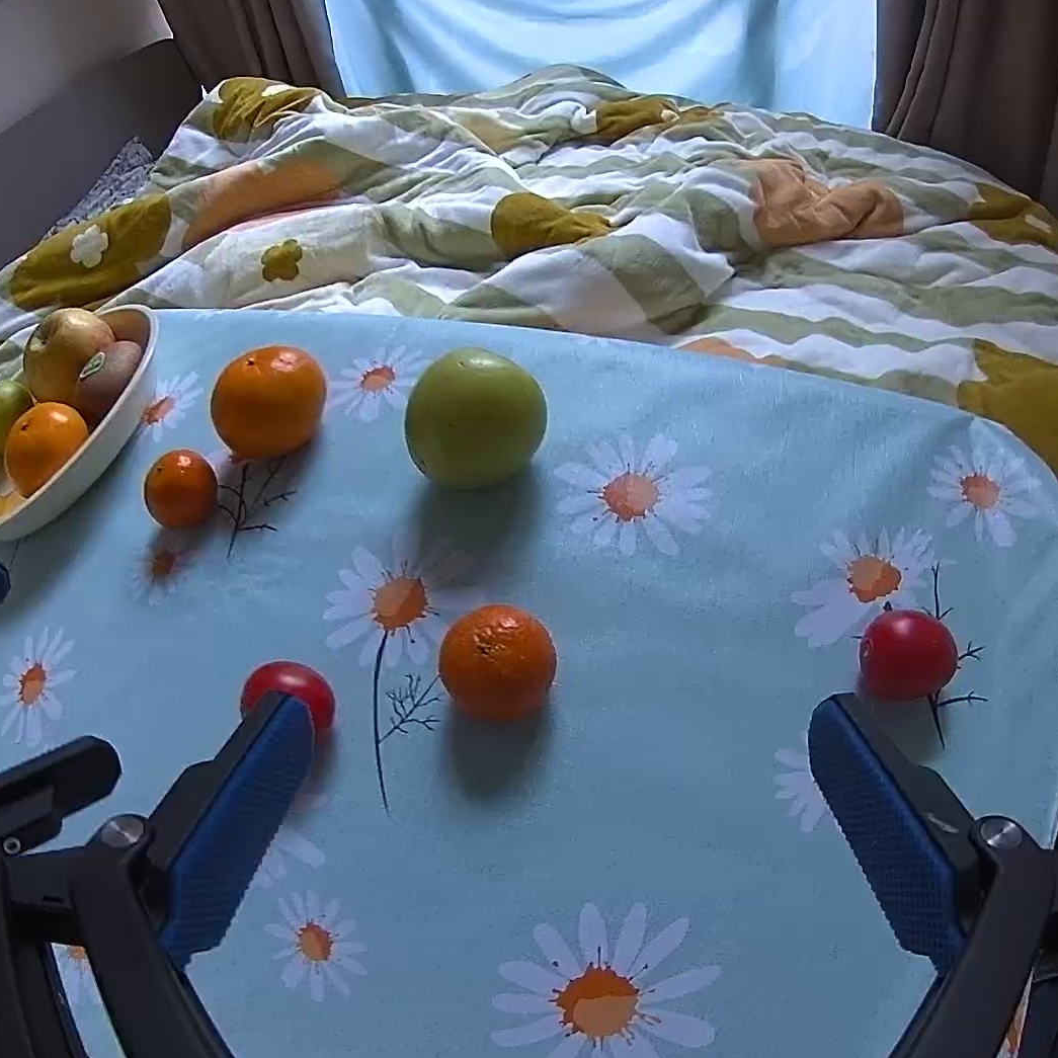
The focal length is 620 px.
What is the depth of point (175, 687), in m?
0.214
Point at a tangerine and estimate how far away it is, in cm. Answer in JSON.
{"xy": [494, 661], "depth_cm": 17.7}
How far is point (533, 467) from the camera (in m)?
0.256
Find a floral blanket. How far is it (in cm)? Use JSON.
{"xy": [793, 264], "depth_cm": 64.3}
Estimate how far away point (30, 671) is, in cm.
22.4
